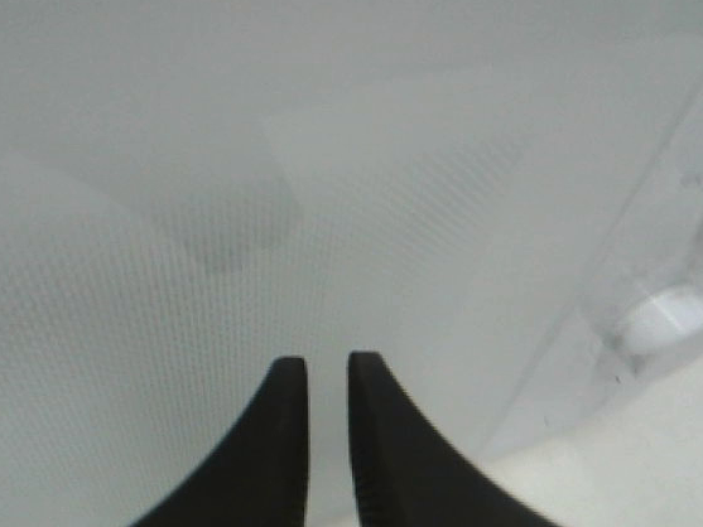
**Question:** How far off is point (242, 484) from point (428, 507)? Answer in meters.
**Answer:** Approximately 0.022 meters

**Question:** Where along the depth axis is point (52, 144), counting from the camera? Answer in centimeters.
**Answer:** Approximately 10.1 centimeters

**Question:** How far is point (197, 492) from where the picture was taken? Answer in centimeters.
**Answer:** Approximately 7.5 centimeters

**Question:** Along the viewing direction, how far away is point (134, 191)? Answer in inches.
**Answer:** Approximately 4.4 inches

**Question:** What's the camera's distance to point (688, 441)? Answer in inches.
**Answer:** Approximately 12.6 inches

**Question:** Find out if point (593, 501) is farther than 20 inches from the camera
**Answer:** No

